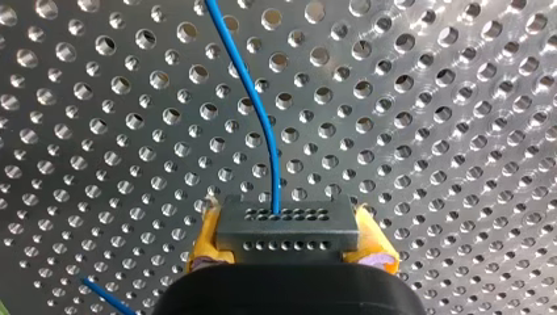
Query: Find the distance between point [37, 278] and the camera. Give it in inches. Round it. Leave out the unit.
Result: 11
Query: What's the z-distance of point [155, 45] from the camera? Give it in inches. Round it. Leave out the unit.
Result: 7
Query: Point [506, 269] farther than point [264, 74] by? Give it in inches. Round it. Leave out the unit.
Result: 3
Query: Depth estimate for point [275, 47], please. Give it in inches. Round it. Leave out the unit.
Result: 7
Query: Would you say point [449, 84] or point [515, 282] is farther from the camera?
Result: point [515, 282]
Query: distance point [449, 84] and point [264, 74]
Give it in inches. Round it. Leave out the unit.
Result: 4
Query: Let me check the distance from point [506, 269] to point [155, 45]. Give it in inches. Round it. Leave out the unit.
Result: 10
